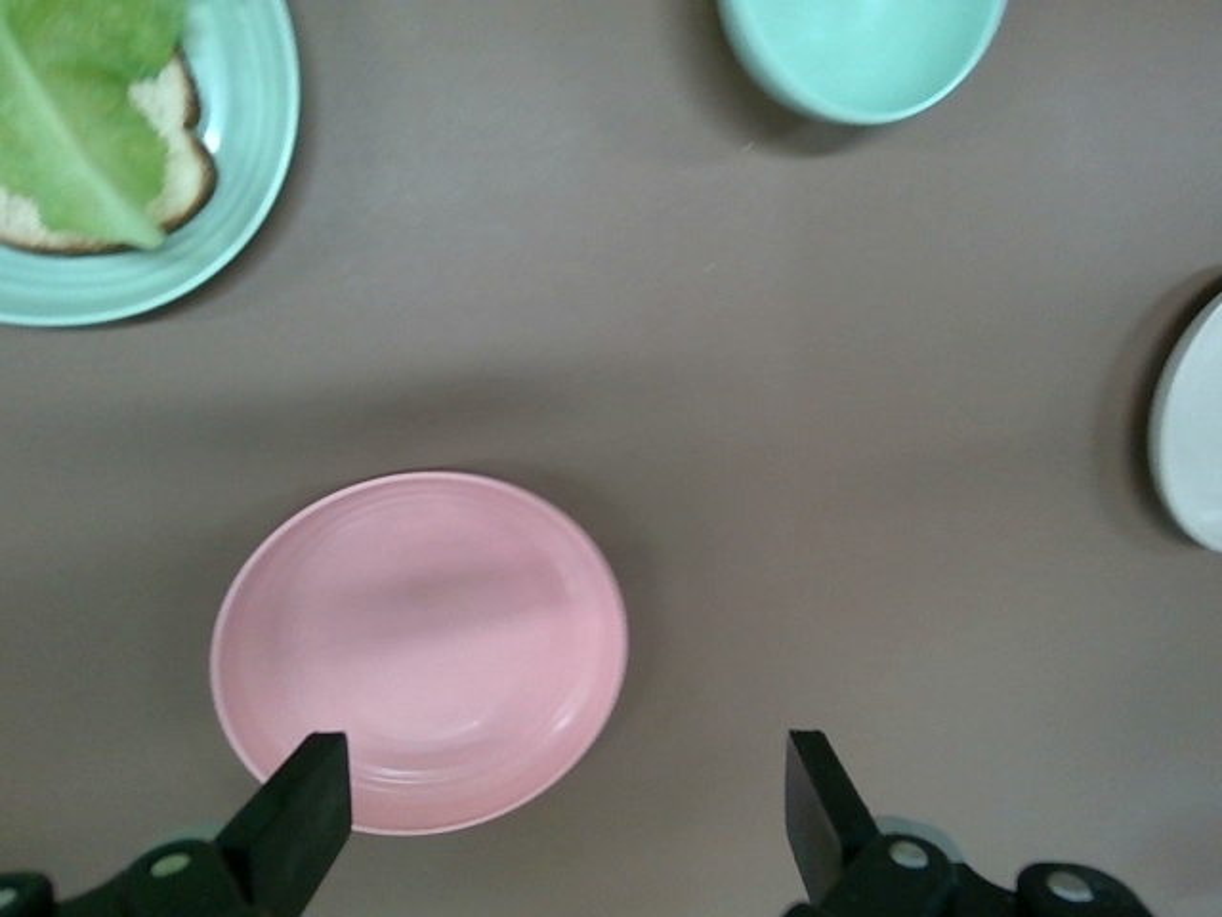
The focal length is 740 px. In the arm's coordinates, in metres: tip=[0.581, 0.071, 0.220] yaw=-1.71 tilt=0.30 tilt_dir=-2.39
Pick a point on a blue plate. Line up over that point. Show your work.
Blue plate: at (239, 46)
Spot straight below the gripper: (493, 484)
Error right in the image ~ -0.090 m
Error up in the image ~ 0.189 m
Image right, in the arm's axes = (cos(yaw), sin(yaw)) = (cos(-1.71), sin(-1.71)) = (-0.139, -0.990)
Image up, in the arm's axes = (-sin(yaw), cos(yaw)) = (0.990, -0.139)
Move = error right * image right + error up * image up = -0.090 * (-0.139, -0.990) + 0.189 * (0.990, -0.139) = (0.200, 0.063) m
Goal = tip + move = (0.581, 0.071) + (0.200, 0.063) = (0.781, 0.134) m
Distance to move = sqrt(0.200**2 + 0.063**2) = 0.210 m
Already lined up (within 0.02 m)? 0.210 >= 0.02, so no
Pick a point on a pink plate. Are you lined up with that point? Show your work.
Pink plate: at (430, 616)
Spot straight below the gripper: (493, 484)
Error right in the image ~ -0.036 m
Error up in the image ~ -0.074 m
Image right, in the arm's axes = (cos(yaw), sin(yaw)) = (cos(-1.71), sin(-1.71)) = (-0.139, -0.990)
Image up, in the arm's axes = (-sin(yaw), cos(yaw)) = (0.990, -0.139)
Move = error right * image right + error up * image up = -0.036 * (-0.139, -0.990) + (-0.074) * (0.990, -0.139) = (-0.068, 0.046) m
Goal = tip + move = (0.581, 0.071) + (-0.068, 0.046) = (0.513, 0.117) m
Distance to move = sqrt((-0.068)**2 + 0.046**2) = 0.082 m
Lined up (within 0.02 m)? 0.082 >= 0.02, so no
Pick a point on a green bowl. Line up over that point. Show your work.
Green bowl: at (854, 62)
Spot straight below the gripper: (493, 484)
Error right in the image ~ 0.182 m
Error up in the image ~ 0.192 m
Image right, in the arm's axes = (cos(yaw), sin(yaw)) = (cos(-1.71), sin(-1.71)) = (-0.139, -0.990)
Image up, in the arm's axes = (-sin(yaw), cos(yaw)) = (0.990, -0.139)
Move = error right * image right + error up * image up = 0.182 * (-0.139, -0.990) + 0.192 * (0.990, -0.139) = (0.165, -0.207) m
Goal = tip + move = (0.581, 0.071) + (0.165, -0.207) = (0.746, -0.136) m
Distance to move = sqrt(0.165**2 + (-0.207)**2) = 0.265 m
Already lined up (within 0.02 m)? 0.265 >= 0.02, so no
